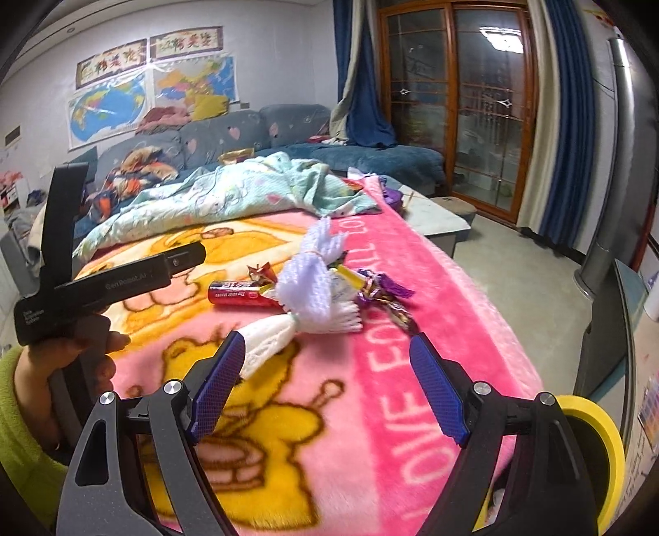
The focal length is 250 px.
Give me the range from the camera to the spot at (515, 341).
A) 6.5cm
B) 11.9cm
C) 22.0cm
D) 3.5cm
C
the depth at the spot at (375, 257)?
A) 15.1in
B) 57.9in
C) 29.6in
A
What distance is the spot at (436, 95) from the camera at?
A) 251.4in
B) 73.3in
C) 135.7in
B
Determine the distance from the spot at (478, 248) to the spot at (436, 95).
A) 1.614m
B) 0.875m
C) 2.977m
A
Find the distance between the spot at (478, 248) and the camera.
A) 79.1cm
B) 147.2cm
B
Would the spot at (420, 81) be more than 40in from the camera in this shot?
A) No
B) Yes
B
